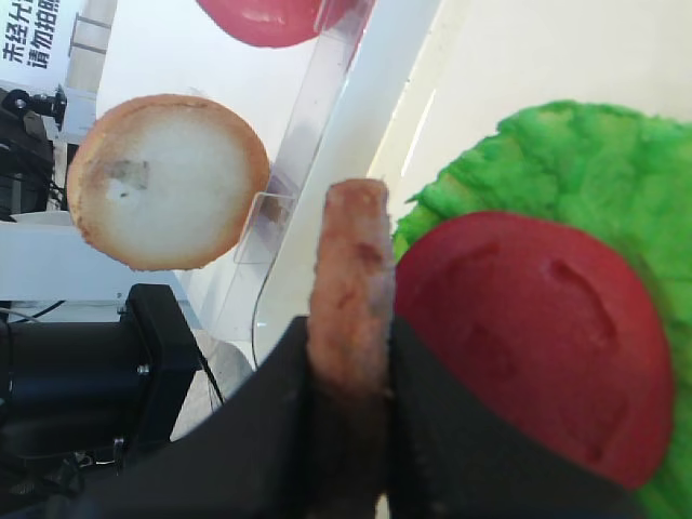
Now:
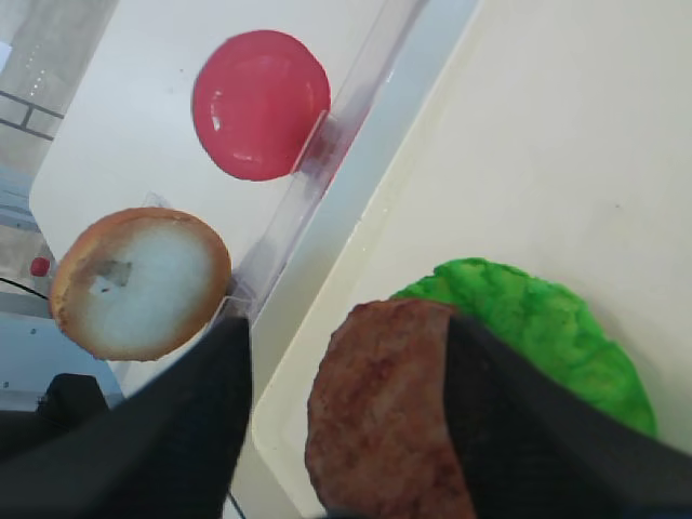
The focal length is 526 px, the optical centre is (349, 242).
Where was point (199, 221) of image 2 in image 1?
[220, 106]
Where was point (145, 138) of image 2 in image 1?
[180, 28]
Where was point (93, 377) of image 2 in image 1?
[166, 286]
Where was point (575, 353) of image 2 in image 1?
out of view
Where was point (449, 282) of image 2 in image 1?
[520, 142]
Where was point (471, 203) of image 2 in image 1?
[556, 28]
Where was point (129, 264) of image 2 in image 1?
[145, 163]
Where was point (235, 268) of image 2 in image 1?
[275, 160]
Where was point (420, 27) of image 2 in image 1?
out of view
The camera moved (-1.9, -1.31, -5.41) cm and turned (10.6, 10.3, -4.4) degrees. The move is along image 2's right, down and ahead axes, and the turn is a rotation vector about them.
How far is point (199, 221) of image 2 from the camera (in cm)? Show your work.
In image 1: (220, 106)
Lens distortion: small
Without the rotation = (220, 106) rotated by (-10.6, -10.3, 4.4) degrees = (128, 188)
Parallax in x = 128 − 199 = -71 px
Pixels from centre = 128 − 349 = -221 px
Depth = (focal length × move right − pixels from centre × move ahead) / parallax = (526 × (-1.9) − (-221) × (-5.41)) / (-71) = (-999.4 − 1195.61) / (-71) = -2195.01 / (-71) = 30.9 cm
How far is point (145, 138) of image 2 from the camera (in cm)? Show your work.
In image 1: (180, 28)
Lens distortion: small
Without the rotation = (180, 28) rotated by (-10.6, -10.3, 4.4) degrees = (96, 108)
Parallax in x = 96 − 145 = -49 px
Pixels from centre = 96 − 349 = -253 px
Depth = (focal length × move right − pixels from centre × move ahead) / parallax = (526 × (-1.9) − (-253) × (-5.41)) / (-49) = (-999.4 − 1368.73) / (-49) = -2368.13 / (-49) = 48.3 cm
